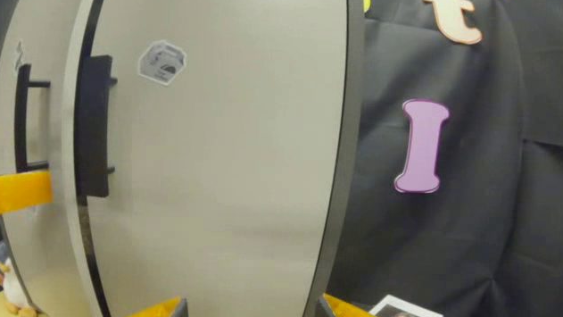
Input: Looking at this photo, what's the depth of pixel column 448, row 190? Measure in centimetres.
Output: 75.9 centimetres.
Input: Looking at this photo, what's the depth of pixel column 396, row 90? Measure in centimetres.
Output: 74.2 centimetres.
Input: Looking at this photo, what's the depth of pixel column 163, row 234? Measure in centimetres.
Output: 26.1 centimetres.
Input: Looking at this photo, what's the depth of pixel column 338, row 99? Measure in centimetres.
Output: 25.1 centimetres.
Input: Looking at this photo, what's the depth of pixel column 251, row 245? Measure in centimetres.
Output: 26.7 centimetres.
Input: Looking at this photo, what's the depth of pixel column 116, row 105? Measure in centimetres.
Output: 23.7 centimetres.
